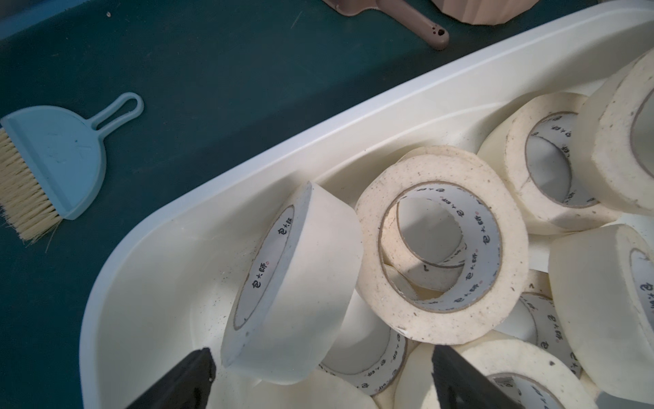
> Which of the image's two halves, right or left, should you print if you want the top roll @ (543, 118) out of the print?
left
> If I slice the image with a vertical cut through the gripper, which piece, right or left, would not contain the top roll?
left
